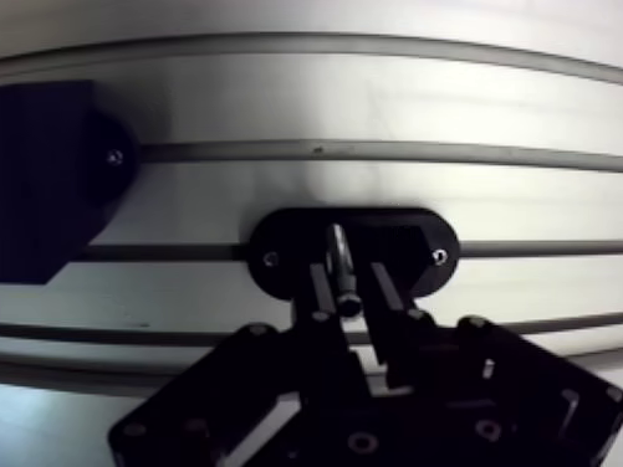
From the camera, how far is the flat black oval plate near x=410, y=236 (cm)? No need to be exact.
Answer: 22 centimeters, roughly.
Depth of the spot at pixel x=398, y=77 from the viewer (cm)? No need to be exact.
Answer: Roughly 21 centimeters.
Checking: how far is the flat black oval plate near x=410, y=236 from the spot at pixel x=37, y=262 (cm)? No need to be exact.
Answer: Around 16 centimeters.
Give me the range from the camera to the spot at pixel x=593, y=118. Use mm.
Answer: That's 223 millimeters.
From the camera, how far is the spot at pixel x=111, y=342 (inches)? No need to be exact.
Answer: Around 10 inches.
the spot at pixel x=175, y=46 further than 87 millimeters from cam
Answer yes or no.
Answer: yes
